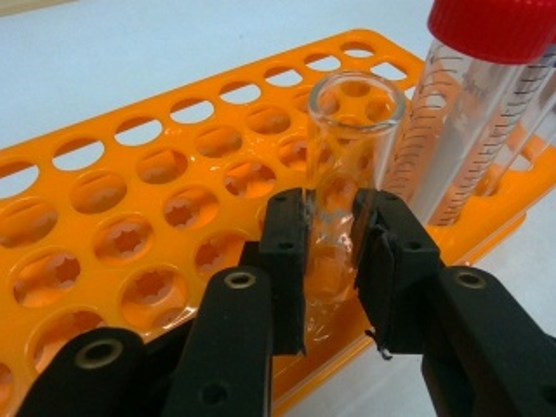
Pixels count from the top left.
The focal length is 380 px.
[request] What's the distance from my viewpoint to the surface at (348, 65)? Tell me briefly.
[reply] Close to 176 mm.
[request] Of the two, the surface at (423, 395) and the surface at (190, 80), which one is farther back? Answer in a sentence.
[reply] The surface at (190, 80) is the farther one.
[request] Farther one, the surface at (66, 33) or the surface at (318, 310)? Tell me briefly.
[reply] The surface at (66, 33), I'd say.
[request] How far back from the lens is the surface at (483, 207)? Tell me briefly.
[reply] 124 mm, roughly.
